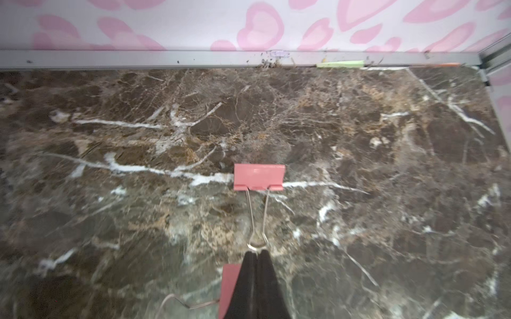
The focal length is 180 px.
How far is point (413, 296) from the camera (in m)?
0.192
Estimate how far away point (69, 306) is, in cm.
14.8
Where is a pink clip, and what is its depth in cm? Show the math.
Pixel: (254, 176)
Edges: (234, 177), (283, 177)
Span in the image = 283 - 234 = 49 px
Real span: about 5.0 cm
Depth = focal length * real span / span in the image = 180 * 5.0 / 49 = 18.4 cm
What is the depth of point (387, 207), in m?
0.208
